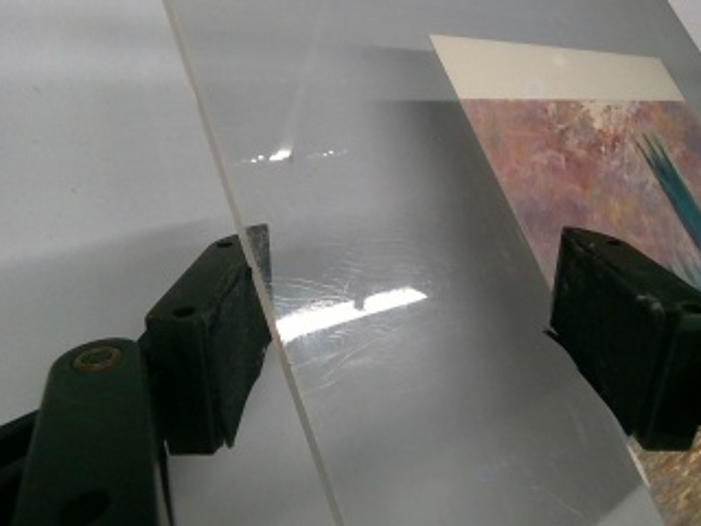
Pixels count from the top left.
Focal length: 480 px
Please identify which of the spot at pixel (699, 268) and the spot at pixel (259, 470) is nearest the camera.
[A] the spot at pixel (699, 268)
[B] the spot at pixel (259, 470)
[B] the spot at pixel (259, 470)
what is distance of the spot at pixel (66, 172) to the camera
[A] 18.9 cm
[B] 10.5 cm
[B] 10.5 cm
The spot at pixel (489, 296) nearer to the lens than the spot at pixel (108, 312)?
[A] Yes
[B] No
[B] No
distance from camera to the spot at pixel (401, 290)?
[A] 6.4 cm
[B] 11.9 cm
[B] 11.9 cm
